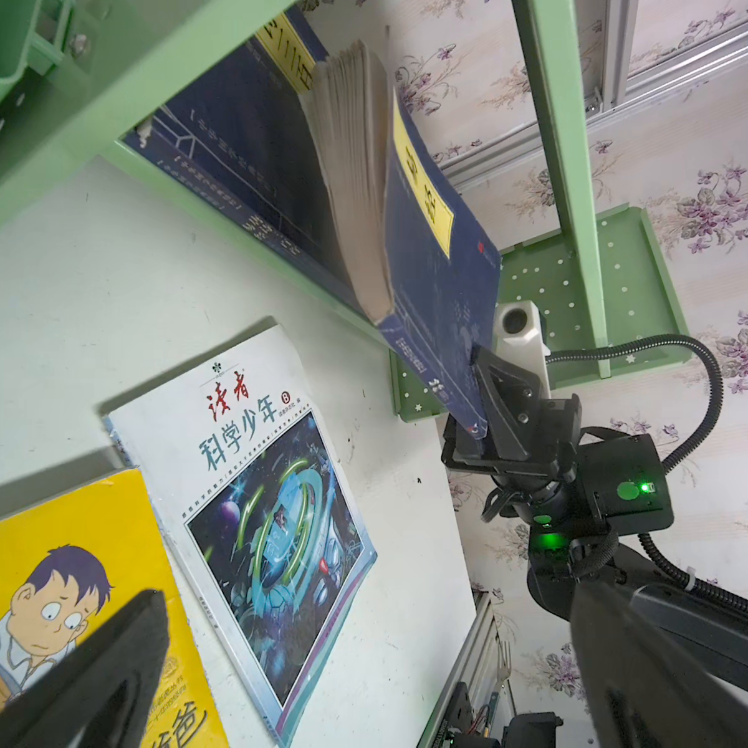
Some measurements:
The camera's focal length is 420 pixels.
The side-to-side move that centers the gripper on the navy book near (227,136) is 0.061m to the left.
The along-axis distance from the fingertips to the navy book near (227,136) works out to 0.144m.
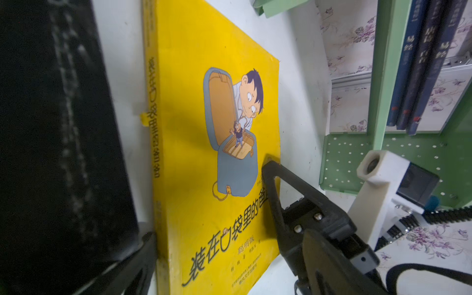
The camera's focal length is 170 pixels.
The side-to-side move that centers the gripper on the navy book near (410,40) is 0.167m to the right.
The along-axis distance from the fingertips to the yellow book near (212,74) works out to 0.058m.
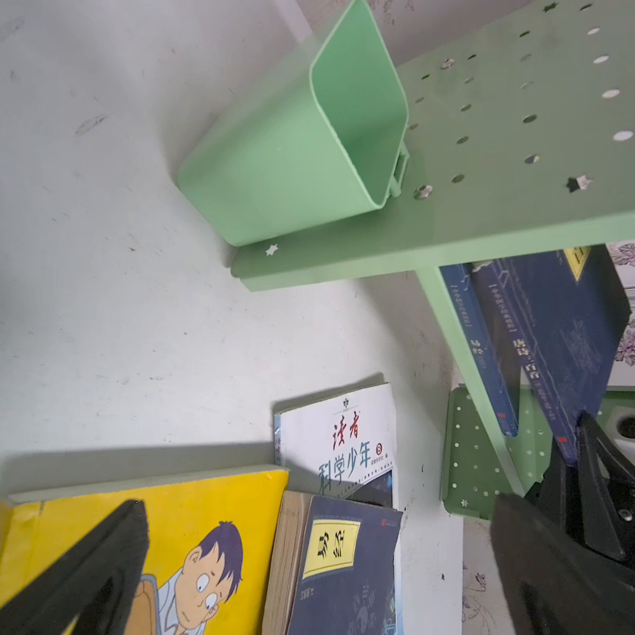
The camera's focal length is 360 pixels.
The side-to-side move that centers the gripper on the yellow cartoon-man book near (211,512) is 0.056m to the left.
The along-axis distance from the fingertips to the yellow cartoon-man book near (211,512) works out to 0.061m.
